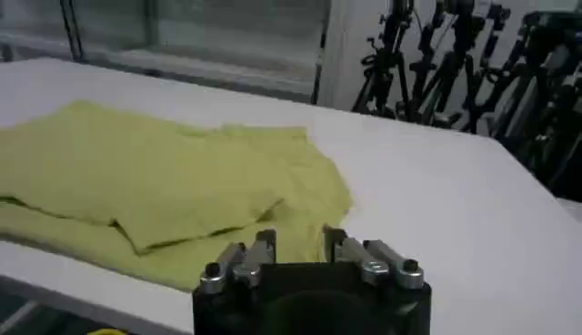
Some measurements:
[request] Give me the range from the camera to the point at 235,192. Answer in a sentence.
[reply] The depth is 37.5 cm.
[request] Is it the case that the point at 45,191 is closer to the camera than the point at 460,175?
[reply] Yep.
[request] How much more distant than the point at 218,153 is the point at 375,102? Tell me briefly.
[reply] Looks like 69.7 cm.
